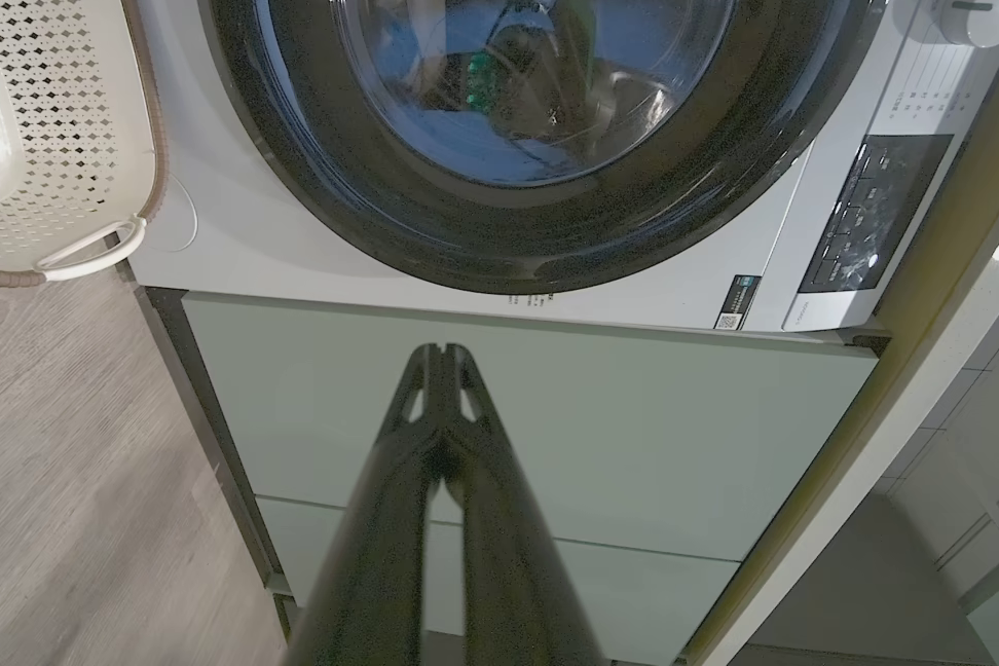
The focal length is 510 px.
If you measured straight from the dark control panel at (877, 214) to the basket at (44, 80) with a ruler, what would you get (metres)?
Roughly 0.748 metres.
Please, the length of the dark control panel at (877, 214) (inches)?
around 5.7 inches
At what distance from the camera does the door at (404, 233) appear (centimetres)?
46.3 centimetres from the camera.
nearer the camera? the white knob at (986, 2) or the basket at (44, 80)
The white knob sits closer.
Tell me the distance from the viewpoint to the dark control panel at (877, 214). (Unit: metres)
I'd say 0.417 metres.
